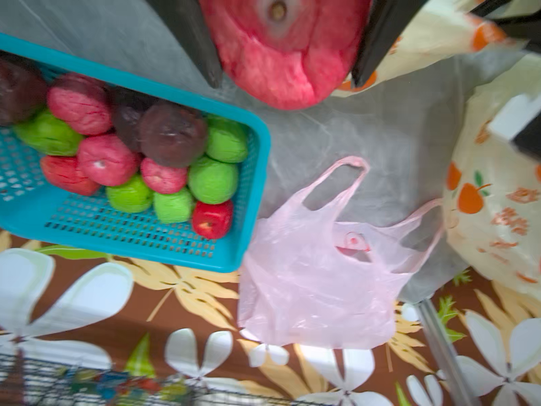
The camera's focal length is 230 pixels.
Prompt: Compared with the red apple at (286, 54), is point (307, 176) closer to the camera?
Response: nope

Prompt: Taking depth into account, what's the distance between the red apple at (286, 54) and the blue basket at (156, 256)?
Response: roughly 38 centimetres

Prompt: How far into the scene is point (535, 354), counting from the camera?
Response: roughly 40 centimetres

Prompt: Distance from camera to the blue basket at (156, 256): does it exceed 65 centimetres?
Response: nope

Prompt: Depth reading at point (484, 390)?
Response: roughly 46 centimetres

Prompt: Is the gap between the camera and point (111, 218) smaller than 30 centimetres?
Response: nope

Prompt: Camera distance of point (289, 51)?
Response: roughly 8 centimetres

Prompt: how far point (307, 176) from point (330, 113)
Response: roughly 11 centimetres

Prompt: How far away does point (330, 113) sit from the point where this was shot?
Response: roughly 34 centimetres

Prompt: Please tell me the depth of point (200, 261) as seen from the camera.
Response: roughly 39 centimetres

